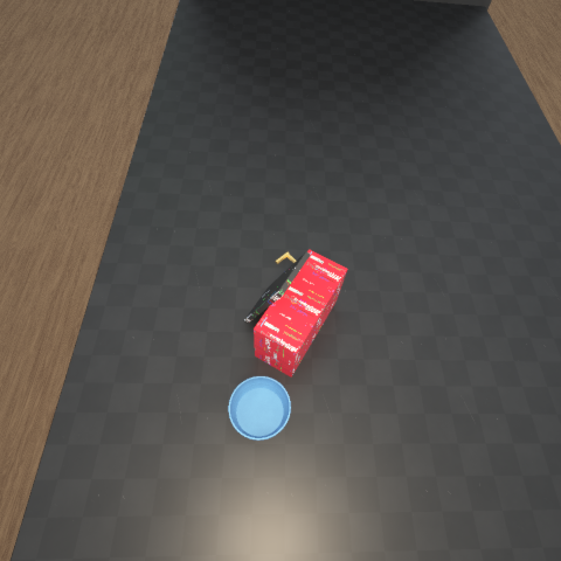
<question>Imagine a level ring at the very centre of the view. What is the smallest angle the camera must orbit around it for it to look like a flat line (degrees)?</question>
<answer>Approximately 59°</answer>
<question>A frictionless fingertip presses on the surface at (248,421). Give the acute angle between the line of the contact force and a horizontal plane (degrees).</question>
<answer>Approximately 90°</answer>
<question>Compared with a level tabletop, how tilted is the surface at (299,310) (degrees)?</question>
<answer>Approximately 0°</answer>
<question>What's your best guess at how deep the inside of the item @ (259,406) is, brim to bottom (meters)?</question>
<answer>Approximately 0.024 m</answer>
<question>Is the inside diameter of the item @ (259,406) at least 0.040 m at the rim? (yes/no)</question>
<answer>Yes</answer>
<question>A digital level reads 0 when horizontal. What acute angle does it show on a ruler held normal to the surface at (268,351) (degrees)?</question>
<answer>Approximately 0°</answer>
